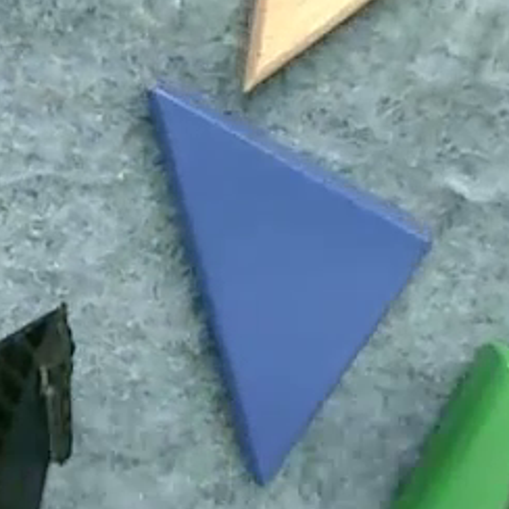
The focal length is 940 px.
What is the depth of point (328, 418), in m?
0.151
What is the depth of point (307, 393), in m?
0.141
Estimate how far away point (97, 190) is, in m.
0.142
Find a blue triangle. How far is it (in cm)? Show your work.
Pixel: (301, 257)
Edges: (200, 287), (419, 228)
Apparent size = √((419 − 200)² + (287 − 228)²) = 227 px
Actual size ≈ 3.2 cm
Distance from the camera = focal length × actual size ÷ apparent size = 940 × 3.2 ÷ 227 = 13.3 cm
